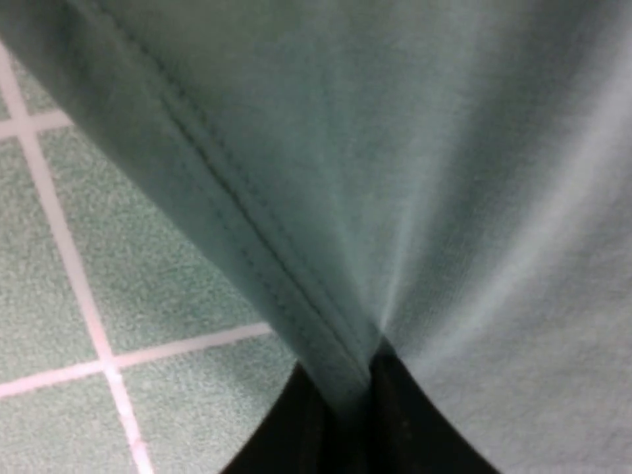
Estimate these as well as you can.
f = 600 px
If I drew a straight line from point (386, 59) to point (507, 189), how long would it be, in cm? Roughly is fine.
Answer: 4 cm
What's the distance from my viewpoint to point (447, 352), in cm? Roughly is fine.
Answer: 13 cm
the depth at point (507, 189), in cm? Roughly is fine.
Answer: 12 cm
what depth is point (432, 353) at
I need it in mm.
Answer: 127 mm
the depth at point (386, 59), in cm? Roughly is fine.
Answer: 11 cm
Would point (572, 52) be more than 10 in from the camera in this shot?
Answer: No
